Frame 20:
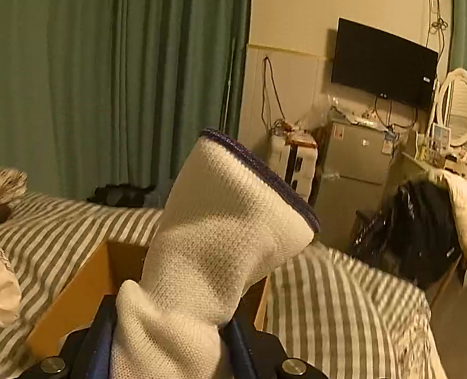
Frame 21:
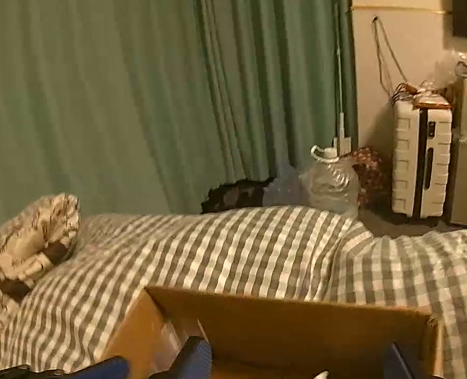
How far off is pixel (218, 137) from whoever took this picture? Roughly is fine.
223 centimetres.
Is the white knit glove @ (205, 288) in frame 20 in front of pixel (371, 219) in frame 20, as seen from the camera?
Yes.
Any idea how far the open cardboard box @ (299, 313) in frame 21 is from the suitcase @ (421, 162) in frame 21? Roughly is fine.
146 centimetres.
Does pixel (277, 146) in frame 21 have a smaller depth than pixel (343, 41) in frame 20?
No.
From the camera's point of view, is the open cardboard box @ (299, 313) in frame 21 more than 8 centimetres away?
Yes.
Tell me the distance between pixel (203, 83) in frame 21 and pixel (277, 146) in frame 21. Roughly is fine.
64 centimetres.
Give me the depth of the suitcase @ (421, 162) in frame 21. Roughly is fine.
136 centimetres.
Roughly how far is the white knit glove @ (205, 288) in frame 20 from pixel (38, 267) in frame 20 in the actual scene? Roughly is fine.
42 centimetres.
